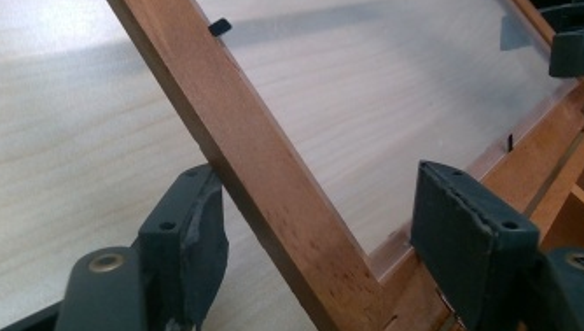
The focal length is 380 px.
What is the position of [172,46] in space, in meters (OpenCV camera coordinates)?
(-0.028, -0.028, 0.089)

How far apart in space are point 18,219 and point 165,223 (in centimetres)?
8.4

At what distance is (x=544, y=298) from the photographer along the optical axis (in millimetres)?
62

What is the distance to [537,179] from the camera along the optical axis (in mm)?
148

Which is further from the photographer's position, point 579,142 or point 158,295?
point 579,142

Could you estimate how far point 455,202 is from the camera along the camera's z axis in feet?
0.261

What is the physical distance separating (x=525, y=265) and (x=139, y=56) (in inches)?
7.18

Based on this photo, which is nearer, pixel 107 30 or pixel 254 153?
pixel 254 153

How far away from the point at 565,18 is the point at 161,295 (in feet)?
1.001

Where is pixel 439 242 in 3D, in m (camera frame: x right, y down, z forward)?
(0.033, 0.017, 0.085)

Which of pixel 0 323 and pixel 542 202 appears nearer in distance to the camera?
pixel 0 323

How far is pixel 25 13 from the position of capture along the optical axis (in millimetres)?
178

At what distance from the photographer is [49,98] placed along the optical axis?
0.506 ft

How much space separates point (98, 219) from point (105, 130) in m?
0.042

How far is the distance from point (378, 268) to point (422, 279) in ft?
0.035

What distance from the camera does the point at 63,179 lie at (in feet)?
0.447

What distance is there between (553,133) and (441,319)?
0.460 ft

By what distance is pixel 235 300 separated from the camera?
134 mm

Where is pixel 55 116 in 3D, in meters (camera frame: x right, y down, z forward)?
(-0.096, -0.020, 0.150)

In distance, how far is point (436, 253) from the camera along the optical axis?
0.284 ft

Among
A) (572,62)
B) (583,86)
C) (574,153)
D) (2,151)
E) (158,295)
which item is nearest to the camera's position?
(158,295)

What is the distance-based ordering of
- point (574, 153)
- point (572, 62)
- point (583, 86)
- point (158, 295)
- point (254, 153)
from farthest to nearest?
1. point (583, 86)
2. point (572, 62)
3. point (574, 153)
4. point (254, 153)
5. point (158, 295)

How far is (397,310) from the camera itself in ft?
0.277
